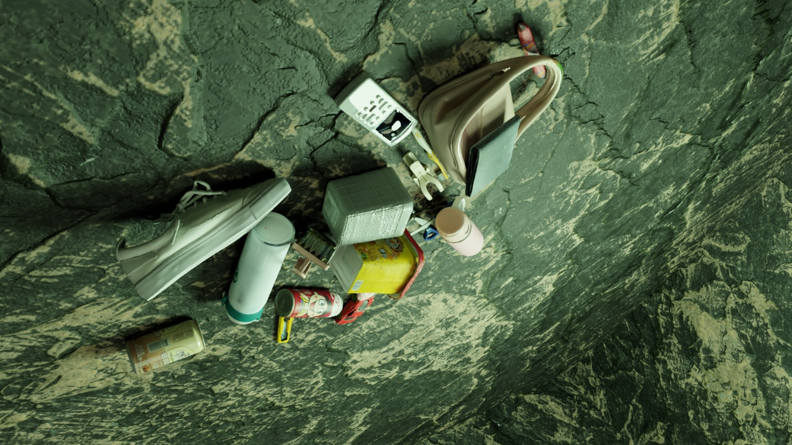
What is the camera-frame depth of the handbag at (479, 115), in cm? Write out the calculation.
Edges: (436, 155), (555, 59)
True span across the line of sight ≈ 24.0 cm
Span in the image = √((555 - 436)² + (155 - 59)²) = 153 px
Focal length ≈ 570 px
Distance = focal length · true span / span in the image = 570 · 24.0 / 153 = 89.4 cm
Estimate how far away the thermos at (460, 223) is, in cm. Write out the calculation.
Edges: (456, 197), (479, 252)
True span across the line of sight ≈ 11.7 cm
Span in the image = √((479 - 456)² + (252 - 197)²) = 60 px
Distance = focal length · true span / span in the image = 570 · 11.7 / 60 = 111.2 cm
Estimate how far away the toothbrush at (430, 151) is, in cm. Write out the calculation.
Edges: (412, 128), (447, 179)
True span across the line of sight ≈ 10.3 cm
Span in the image = √((447 - 412)² + (179 - 128)²) = 62 px
Distance = focal length · true span / span in the image = 570 · 10.3 / 62 = 94.7 cm
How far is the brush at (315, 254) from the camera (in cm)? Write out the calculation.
Edges: (306, 232), (306, 277)
True span across the line of sight ≈ 7.1 cm
Span in the image = 277 - 232 = 45 px
Distance = focal length · true span / span in the image = 570 · 7.1 / 45 = 89.9 cm
